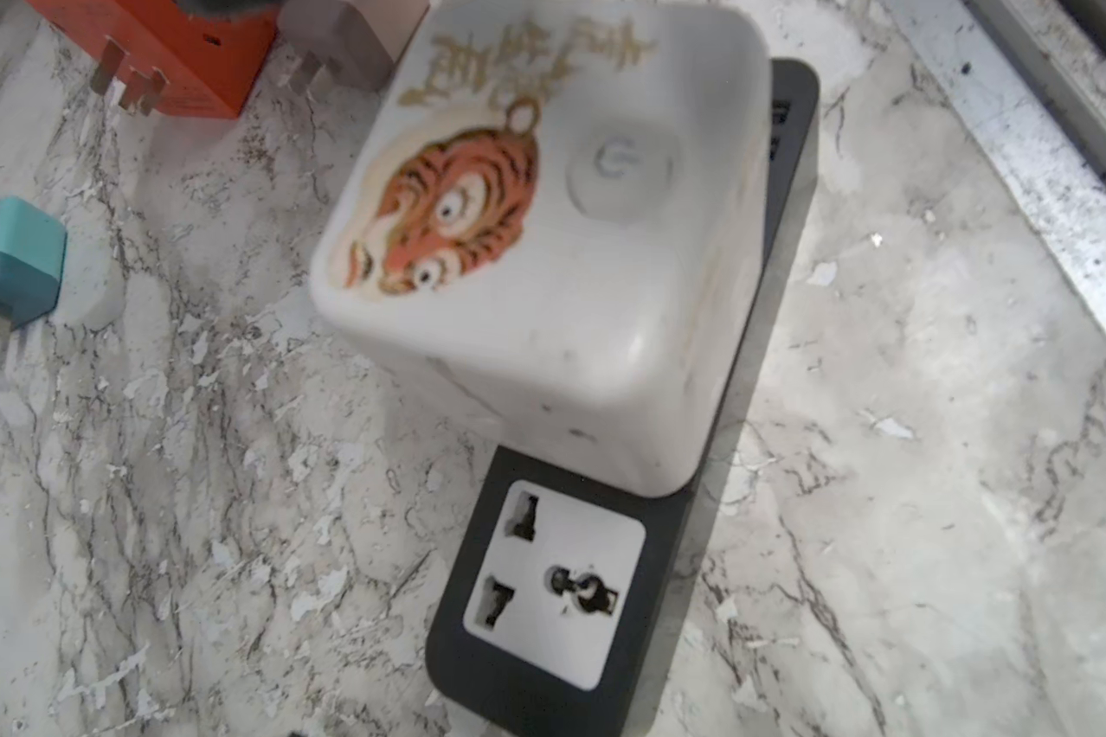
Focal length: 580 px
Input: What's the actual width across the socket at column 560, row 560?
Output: 3.2 centimetres
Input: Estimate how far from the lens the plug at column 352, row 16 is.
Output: 21.4 centimetres
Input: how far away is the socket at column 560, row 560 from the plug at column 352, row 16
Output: 20.6 centimetres
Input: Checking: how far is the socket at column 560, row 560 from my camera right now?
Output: 12.8 centimetres
